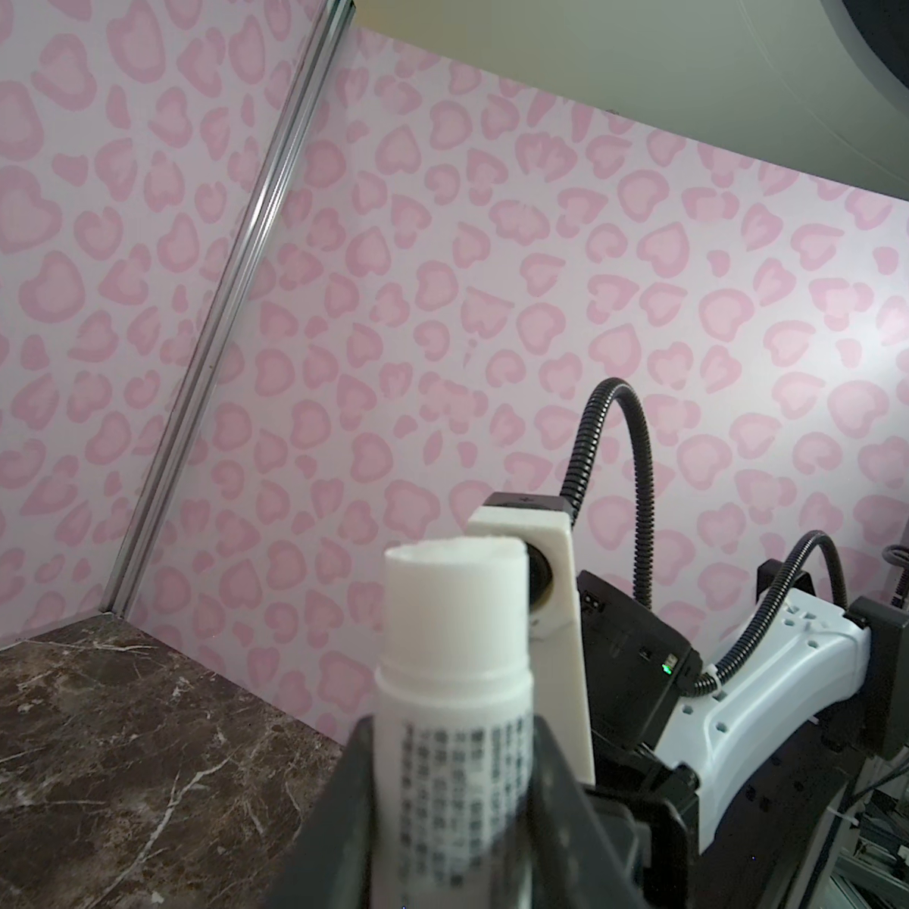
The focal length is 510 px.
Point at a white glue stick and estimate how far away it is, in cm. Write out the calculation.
Position in the image: (454, 679)
Edge pixels: (374, 721), (532, 724)
Span in the image = √((532 - 374)² + (724 - 721)²) = 158 px
Physical span ≈ 2.3 cm
Distance from the camera = focal length × physical span / span in the image = 510 × 2.3 / 158 = 7.4 cm
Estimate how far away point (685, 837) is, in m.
0.150
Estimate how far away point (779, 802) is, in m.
0.358
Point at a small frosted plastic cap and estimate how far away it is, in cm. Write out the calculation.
Position in the image: (429, 570)
Edge pixels: (384, 607), (527, 607)
Span in the image = 527 - 384 = 143 px
Physical span ≈ 2.1 cm
Distance from the camera = focal length × physical span / span in the image = 510 × 2.1 / 143 = 7.5 cm
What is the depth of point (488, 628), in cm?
7.2
